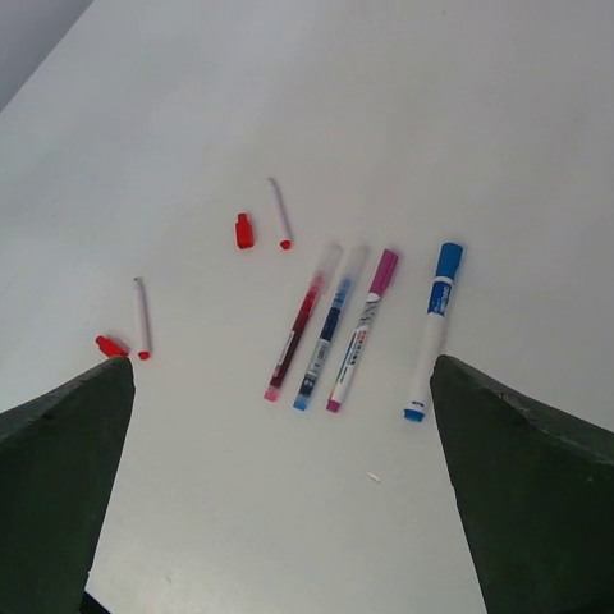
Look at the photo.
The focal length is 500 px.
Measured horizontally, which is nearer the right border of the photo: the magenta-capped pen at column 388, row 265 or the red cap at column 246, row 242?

The magenta-capped pen

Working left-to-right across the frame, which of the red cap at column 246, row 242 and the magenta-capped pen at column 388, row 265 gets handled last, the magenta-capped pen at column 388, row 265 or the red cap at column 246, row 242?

The magenta-capped pen

